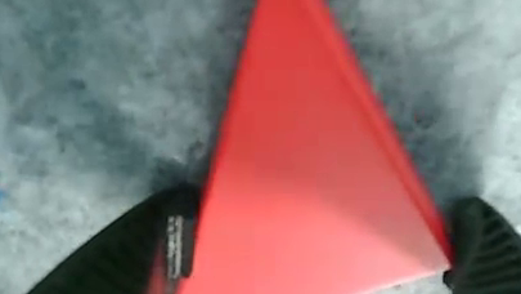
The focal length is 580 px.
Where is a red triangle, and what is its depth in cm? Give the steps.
Pixel: (318, 215)
Endpoints: (219, 141), (430, 198)
Apparent span = sqrt((430 - 219)^2 + (198 - 141)^2) = 219 px
True span ≈ 3.9 cm
Distance = focal length * true span / apparent span = 580 * 3.9 / 219 = 10.3 cm
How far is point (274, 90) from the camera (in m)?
0.092
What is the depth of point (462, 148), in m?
0.106
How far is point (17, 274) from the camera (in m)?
0.130
